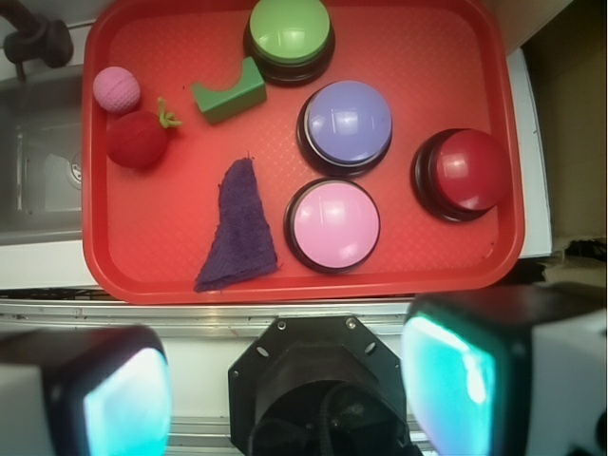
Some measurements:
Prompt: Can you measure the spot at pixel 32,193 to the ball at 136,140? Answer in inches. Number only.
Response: 5.7

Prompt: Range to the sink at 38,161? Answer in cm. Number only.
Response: 30.1

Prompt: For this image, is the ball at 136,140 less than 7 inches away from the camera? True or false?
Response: false

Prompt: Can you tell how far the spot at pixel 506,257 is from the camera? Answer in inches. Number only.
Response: 11.3

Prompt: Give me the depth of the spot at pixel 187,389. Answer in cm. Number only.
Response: 28.5

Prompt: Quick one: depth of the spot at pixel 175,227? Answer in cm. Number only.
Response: 29.1

